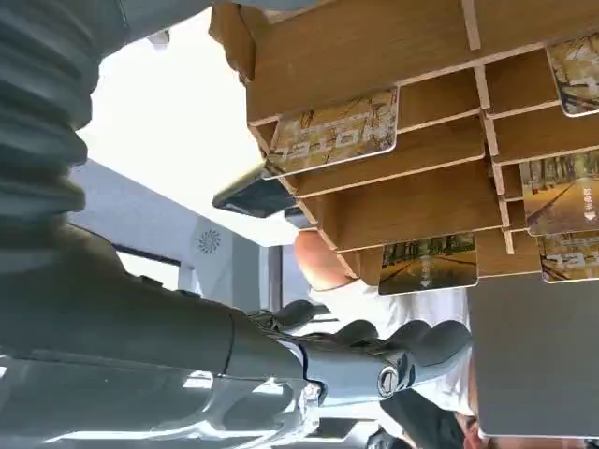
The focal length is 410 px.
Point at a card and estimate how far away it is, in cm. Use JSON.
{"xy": [430, 264], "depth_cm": 22.1}
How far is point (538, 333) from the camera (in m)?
0.34
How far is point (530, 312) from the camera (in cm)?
35.2
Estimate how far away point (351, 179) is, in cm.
20.3
